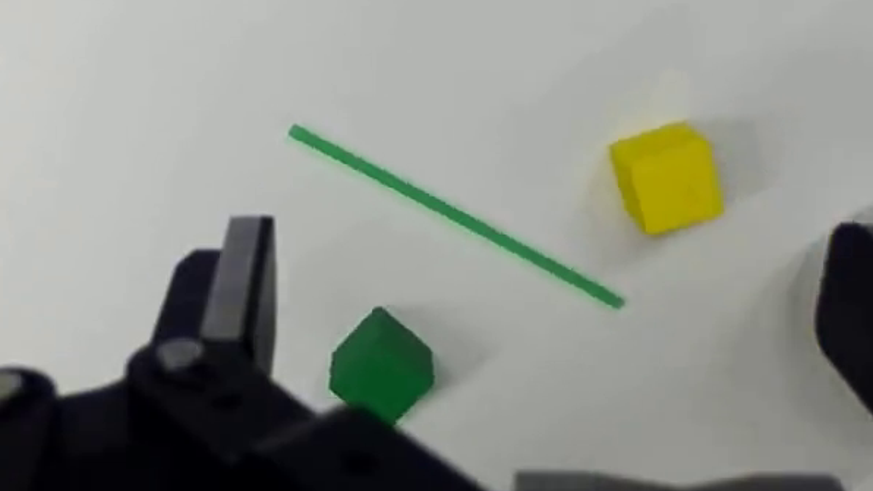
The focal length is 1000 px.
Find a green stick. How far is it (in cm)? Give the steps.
Location: (457, 214)
Edge pixels: (290, 127), (622, 304)
Apparent span = √((622 − 290)² + (304 − 127)²) = 376 px
True span ≈ 25.2 cm
Distance from the camera = focal length × true span / apparent span = 1000 × 25.2 / 376 = 67.0 cm
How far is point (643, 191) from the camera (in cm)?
60.3
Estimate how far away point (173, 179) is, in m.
0.658
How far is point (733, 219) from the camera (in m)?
0.657
